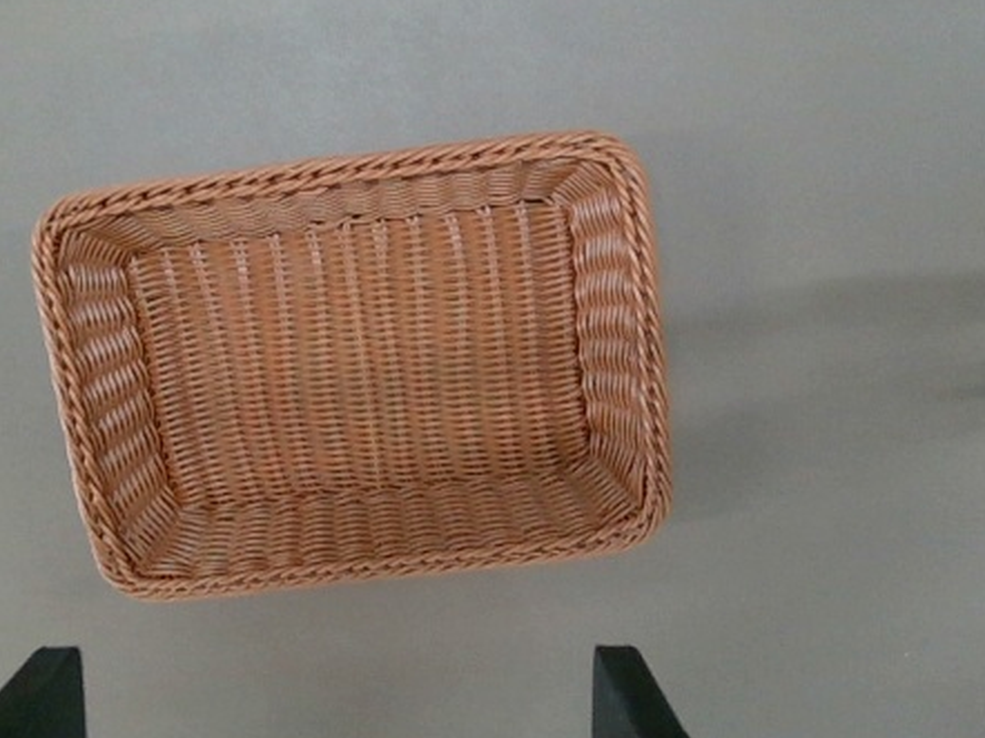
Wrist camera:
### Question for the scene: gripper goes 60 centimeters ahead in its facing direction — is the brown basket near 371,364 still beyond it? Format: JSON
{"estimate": false}

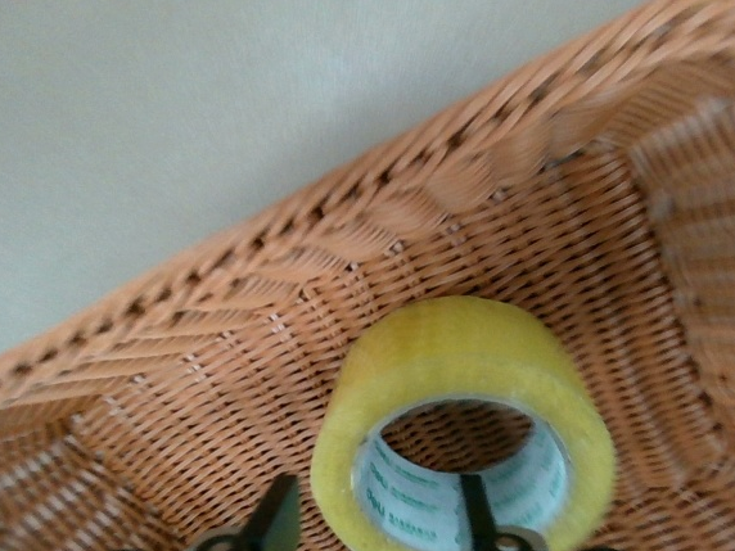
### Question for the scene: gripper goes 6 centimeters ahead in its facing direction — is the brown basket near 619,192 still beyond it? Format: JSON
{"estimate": false}

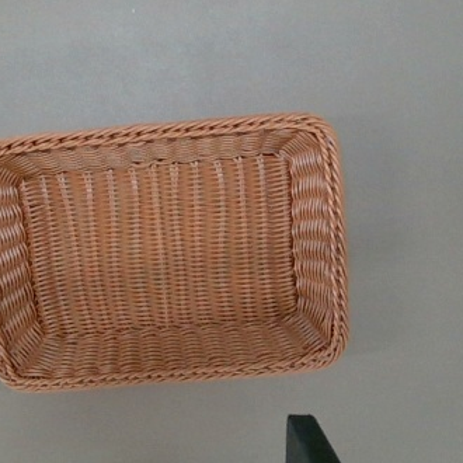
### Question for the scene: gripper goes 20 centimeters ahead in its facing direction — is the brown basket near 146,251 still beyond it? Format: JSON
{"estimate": true}

